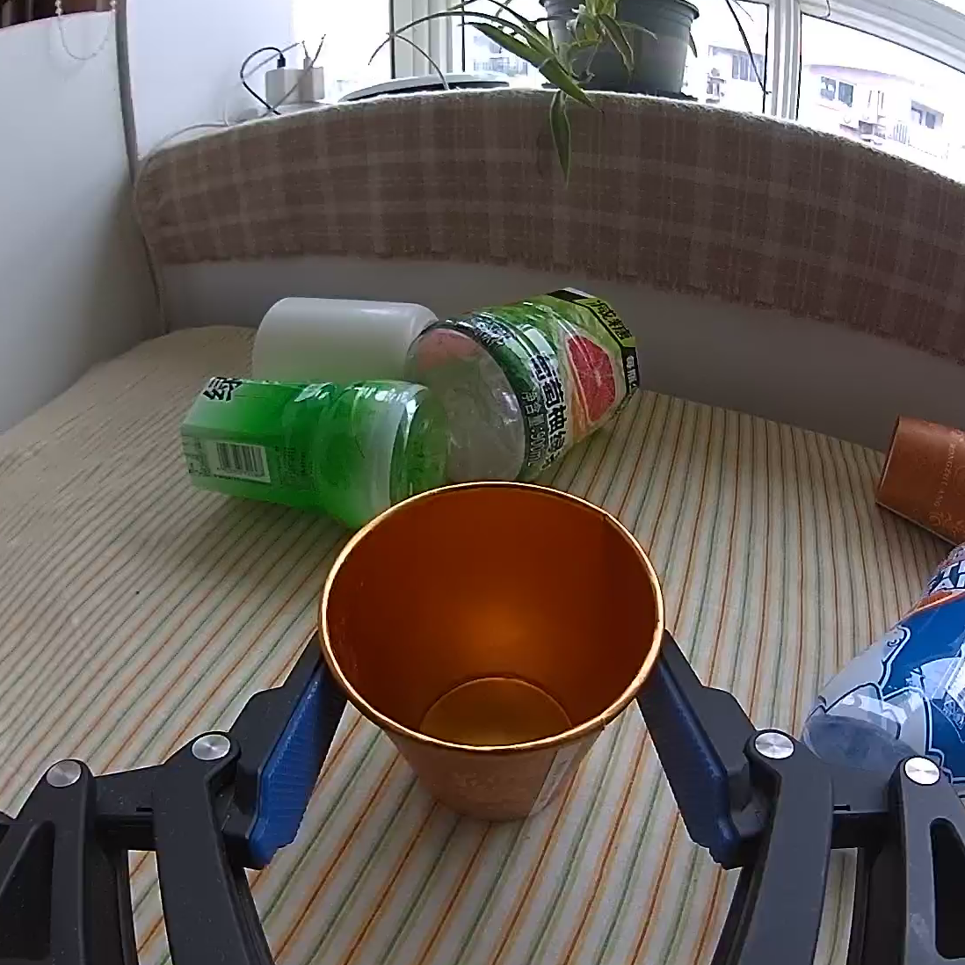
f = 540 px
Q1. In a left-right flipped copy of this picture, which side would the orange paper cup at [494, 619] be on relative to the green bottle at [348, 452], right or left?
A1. Left

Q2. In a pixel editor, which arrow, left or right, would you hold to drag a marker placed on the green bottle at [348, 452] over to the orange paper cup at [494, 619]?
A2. Right

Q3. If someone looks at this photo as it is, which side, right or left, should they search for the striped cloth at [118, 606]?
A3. Left

